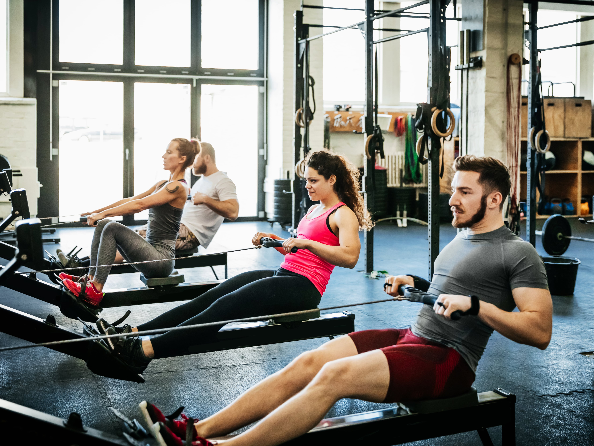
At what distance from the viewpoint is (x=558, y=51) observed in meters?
10.9

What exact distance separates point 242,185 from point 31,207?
3.08 metres

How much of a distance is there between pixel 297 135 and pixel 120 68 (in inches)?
133

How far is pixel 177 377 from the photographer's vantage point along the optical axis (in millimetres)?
2773

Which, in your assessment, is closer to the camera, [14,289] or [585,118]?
[14,289]

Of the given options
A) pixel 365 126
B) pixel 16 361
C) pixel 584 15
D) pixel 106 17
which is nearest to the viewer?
pixel 16 361

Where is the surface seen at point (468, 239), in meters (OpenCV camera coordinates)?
(0.52, 0.05, 1.85)

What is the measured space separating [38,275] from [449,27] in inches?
300

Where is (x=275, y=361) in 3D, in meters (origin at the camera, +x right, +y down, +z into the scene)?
(-0.11, 0.68, 3.03)

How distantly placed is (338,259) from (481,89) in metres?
4.01

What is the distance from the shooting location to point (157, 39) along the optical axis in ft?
28.7

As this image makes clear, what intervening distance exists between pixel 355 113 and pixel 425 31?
4.75m

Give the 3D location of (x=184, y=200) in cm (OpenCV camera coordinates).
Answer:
(-62, -12, 338)

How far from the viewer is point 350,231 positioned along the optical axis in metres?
2.48

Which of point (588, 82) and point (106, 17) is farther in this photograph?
point (588, 82)

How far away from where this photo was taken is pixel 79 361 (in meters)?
2.97

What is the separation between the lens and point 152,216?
3.39 meters

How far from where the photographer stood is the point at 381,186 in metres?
9.24

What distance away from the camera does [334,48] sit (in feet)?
32.2

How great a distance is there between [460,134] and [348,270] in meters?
1.87

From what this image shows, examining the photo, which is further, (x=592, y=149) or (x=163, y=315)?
(x=592, y=149)

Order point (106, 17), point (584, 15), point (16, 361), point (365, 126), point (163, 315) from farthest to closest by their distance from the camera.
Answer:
1. point (584, 15)
2. point (106, 17)
3. point (365, 126)
4. point (16, 361)
5. point (163, 315)

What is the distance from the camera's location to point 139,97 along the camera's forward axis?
873 cm
